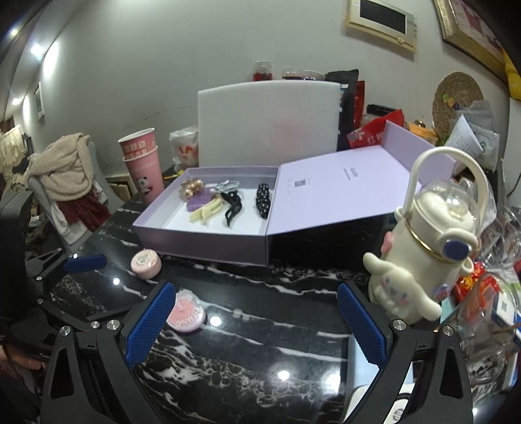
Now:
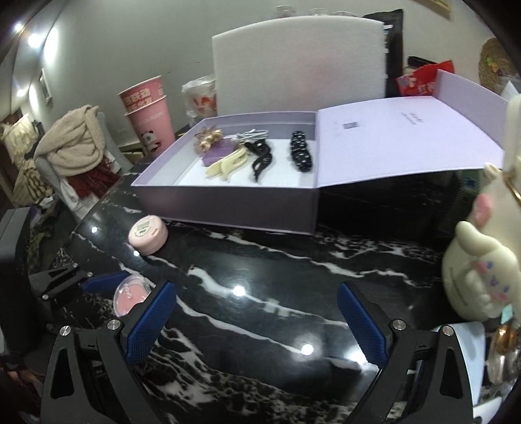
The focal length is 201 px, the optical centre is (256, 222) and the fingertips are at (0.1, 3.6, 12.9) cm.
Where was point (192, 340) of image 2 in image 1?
[183, 337]
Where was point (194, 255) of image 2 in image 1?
[183, 280]
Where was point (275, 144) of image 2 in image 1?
[245, 194]
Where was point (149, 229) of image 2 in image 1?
[148, 260]
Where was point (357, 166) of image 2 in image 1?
[296, 219]
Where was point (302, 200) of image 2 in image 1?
[258, 243]
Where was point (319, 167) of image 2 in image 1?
[270, 219]
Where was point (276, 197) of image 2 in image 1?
[240, 241]
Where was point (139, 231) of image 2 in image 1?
[140, 260]
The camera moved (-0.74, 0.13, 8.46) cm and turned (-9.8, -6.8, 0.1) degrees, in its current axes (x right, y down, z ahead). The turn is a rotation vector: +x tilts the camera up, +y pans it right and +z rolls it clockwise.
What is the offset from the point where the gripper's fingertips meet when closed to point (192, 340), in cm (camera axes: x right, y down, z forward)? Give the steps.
Match in image 1: (183, 337)
Lens distortion: too large to triangulate
Estimated depth ≈ 14.0 cm
Right of the camera ≈ -5.3 cm
Down from the camera ≈ 9.7 cm
From the fingertips = (right, down, depth) - fingertips = (-5.3, 9.7, 14.0) - (0.1, 3.6, 12.9) = (-5.4, 6.1, 1.1) cm
Is that point where the fingertips would close? no
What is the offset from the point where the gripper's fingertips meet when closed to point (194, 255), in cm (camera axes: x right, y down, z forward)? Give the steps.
Match in image 1: (183, 280)
Lens distortion: too large to triangulate
Estimated depth ≈ 20.0 cm
Right of the camera ≈ -6.5 cm
Down from the camera ≈ 3.4 cm
From the fingertips = (right, down, depth) - fingertips = (-6.5, 3.4, 20.0) - (0.1, 3.6, 12.9) = (-6.6, -0.2, 7.1) cm
Is that point where the fingertips would close? no
